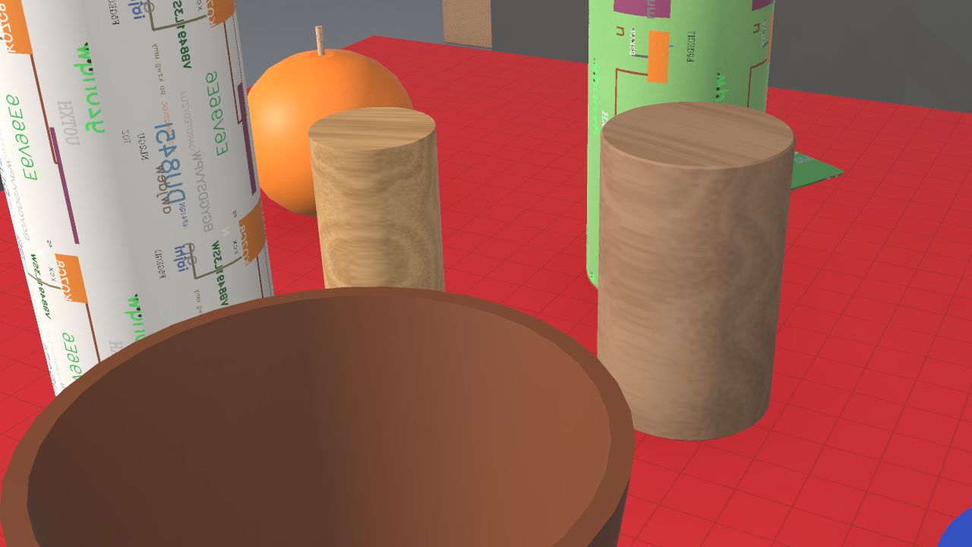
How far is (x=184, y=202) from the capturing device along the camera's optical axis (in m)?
0.226

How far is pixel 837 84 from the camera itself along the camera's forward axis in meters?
0.686

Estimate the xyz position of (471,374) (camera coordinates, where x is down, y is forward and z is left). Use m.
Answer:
(0.016, 0.172, 0.002)

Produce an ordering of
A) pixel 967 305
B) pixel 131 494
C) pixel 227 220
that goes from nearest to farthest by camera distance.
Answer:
1. pixel 131 494
2. pixel 227 220
3. pixel 967 305

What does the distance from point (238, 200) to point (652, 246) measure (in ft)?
0.320

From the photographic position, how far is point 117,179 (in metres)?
0.218

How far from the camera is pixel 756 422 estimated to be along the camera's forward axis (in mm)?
293

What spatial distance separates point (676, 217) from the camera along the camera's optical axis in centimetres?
26.0

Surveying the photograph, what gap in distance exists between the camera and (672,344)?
0.276m

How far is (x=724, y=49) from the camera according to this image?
12.03 inches

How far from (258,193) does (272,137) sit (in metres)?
0.144

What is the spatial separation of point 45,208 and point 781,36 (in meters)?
0.558

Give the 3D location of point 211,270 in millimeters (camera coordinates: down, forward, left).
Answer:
(-1, 236, 58)

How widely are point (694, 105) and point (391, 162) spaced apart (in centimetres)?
9.1

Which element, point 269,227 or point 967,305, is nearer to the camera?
point 967,305

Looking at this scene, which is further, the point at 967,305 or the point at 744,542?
the point at 967,305

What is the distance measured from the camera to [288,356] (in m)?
0.175

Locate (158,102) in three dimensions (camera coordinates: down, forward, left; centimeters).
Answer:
(-3.3, 21.5, 6.3)

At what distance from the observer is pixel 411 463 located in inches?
7.16

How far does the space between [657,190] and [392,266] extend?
0.210ft

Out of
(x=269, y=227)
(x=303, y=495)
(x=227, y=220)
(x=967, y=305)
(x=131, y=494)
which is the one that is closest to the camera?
(x=131, y=494)

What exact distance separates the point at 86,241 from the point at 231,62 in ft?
0.153
